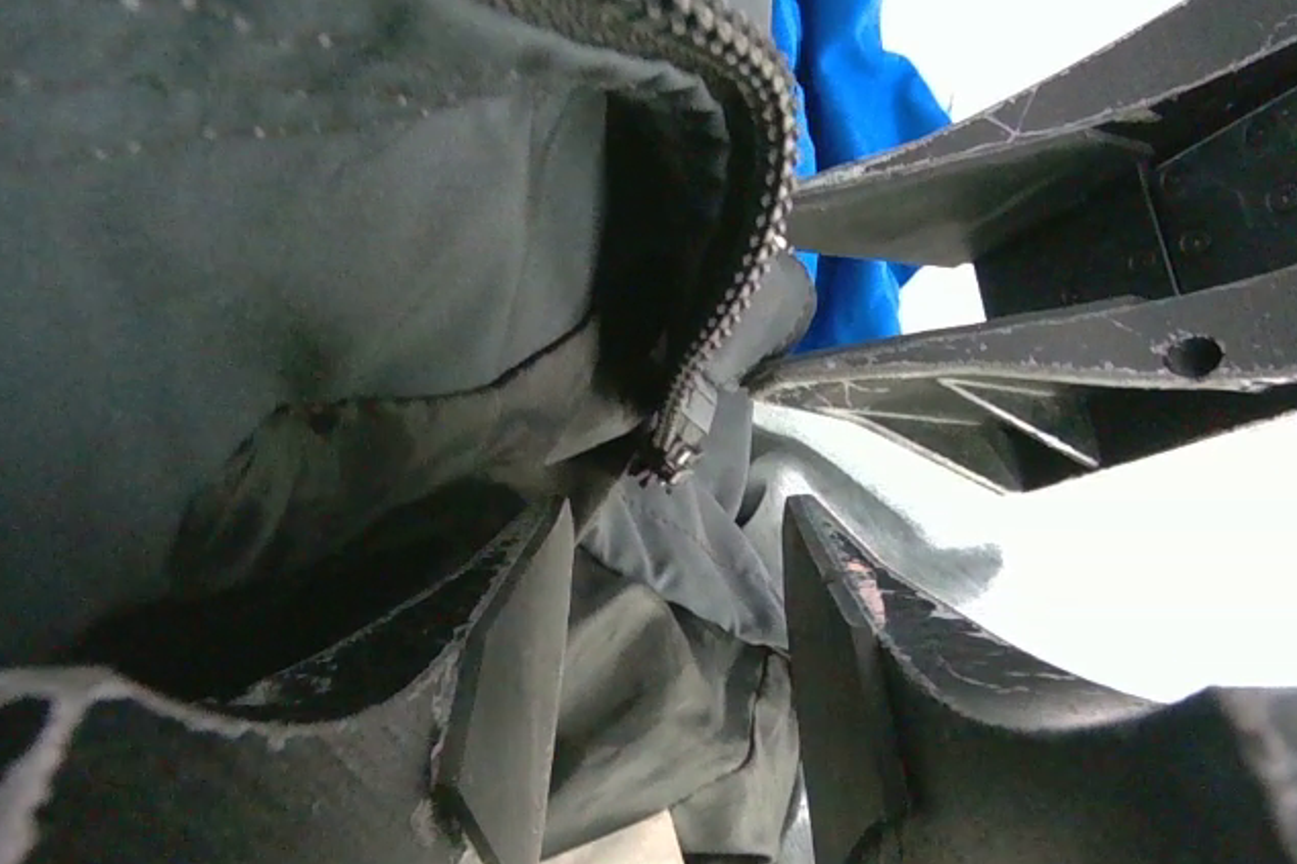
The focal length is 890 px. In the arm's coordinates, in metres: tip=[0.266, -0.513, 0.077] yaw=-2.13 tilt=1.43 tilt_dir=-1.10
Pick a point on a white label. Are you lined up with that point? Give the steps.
White label: pixel (634, 848)
Going straight down, the gripper lands at: (603, 514)
Error right in the picture ~ 0.015 m
Error up in the picture ~ -0.059 m
Picture right, in the arm's axes = (cos(yaw), sin(yaw)) = (cos(-2.13), sin(-2.13)) = (-0.531, -0.848)
Picture up, in the arm's axes = (-sin(yaw), cos(yaw)) = (0.848, -0.531)
Move = error right * picture right + error up * picture up = 0.015 * (-0.531, -0.848) + (-0.059) * (0.848, -0.531) = (-0.058, 0.019) m
Target = tip + move = (0.266, -0.513) + (-0.058, 0.019) = (0.208, -0.494) m
Length of the move = sqrt((-0.058)**2 + 0.019**2) = 0.061 m
Lined up (within 0.02 m)? 0.061 >= 0.02, so no
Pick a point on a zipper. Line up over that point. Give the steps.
Zipper: pixel (652, 17)
Going straight down, the gripper lands at: (603, 514)
Error right in the picture ~ -0.073 m (measured parallel to the ground, though from here the point appears right of the landing spot)
Error up in the picture ~ 0.044 m
Picture right, in the arm's axes = (cos(yaw), sin(yaw)) = (cos(-2.13), sin(-2.13)) = (-0.531, -0.848)
Picture up, in the arm's axes = (-sin(yaw), cos(yaw)) = (0.848, -0.531)
Move = error right * picture right + error up * picture up = -0.073 * (-0.531, -0.848) + 0.044 * (0.848, -0.531) = (0.076, 0.039) m
Target = tip + move = (0.266, -0.513) + (0.076, 0.039) = (0.342, -0.474) m
Length of the move = sqrt(0.076**2 + 0.039**2) = 0.085 m
Lined up before moving (within 0.02 m)? 0.085 >= 0.02, so no
